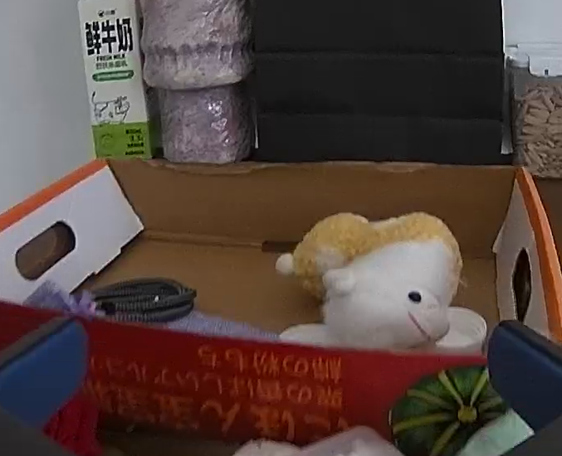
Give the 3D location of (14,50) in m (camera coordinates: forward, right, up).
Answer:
(0.848, -0.406, 0.262)

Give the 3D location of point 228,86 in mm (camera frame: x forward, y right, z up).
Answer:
(674, -59, 157)

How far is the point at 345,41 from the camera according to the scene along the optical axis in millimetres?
598

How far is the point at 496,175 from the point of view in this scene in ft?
1.364

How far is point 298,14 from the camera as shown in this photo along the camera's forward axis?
0.602m

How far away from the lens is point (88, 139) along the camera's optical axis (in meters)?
0.865

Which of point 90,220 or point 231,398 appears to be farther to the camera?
point 90,220

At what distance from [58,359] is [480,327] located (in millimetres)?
259

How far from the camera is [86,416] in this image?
0.864 feet

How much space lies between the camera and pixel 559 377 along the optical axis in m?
0.100

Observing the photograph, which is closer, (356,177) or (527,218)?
(527,218)

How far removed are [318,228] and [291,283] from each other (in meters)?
0.058

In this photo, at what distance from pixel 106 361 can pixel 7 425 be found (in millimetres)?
204

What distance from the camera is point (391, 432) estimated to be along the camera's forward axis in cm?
24.2

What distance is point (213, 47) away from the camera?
639mm

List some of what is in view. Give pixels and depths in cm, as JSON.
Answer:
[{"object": "striped green ball", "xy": [442, 405], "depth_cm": 23.0}, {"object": "red tassel", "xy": [73, 429], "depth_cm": 25.1}]

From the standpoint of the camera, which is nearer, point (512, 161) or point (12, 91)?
point (512, 161)

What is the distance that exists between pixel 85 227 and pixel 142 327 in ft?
0.724
